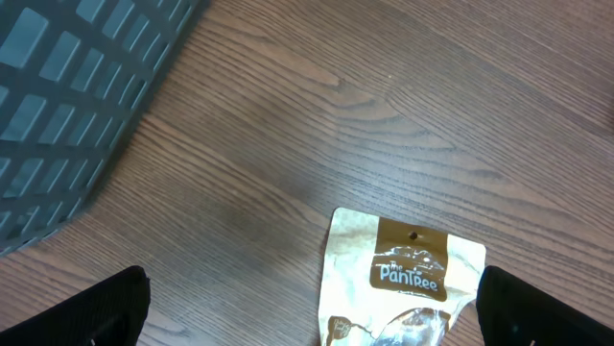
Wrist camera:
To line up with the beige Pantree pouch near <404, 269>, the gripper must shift right.
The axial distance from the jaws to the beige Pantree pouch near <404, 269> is 14.4 cm.
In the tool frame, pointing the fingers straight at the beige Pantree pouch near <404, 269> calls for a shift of 8.8 cm to the right and 13.0 cm down.
